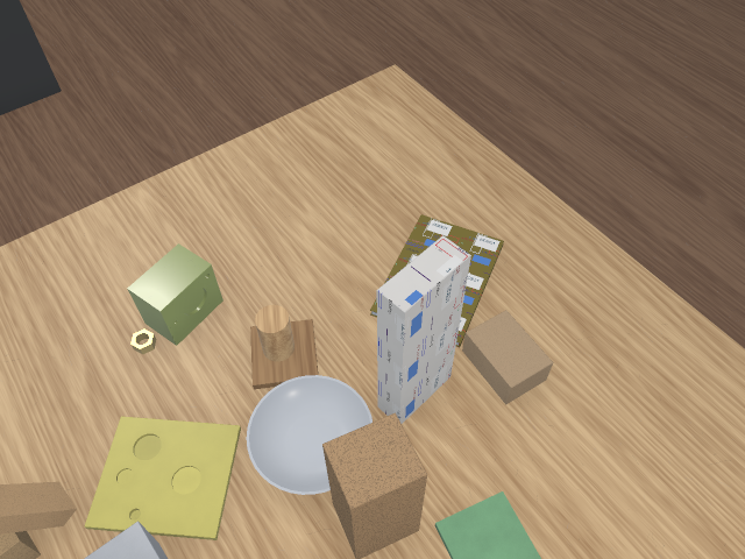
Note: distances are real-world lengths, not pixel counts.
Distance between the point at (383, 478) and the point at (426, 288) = 0.169 meters
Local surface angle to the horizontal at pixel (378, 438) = 0°
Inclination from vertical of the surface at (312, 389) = 48°
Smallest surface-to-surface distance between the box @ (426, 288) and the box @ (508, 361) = 0.034 meters
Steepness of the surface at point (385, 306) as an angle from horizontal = 90°
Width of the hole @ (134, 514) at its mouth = 0.012 meters
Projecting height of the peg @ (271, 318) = 0.065 meters
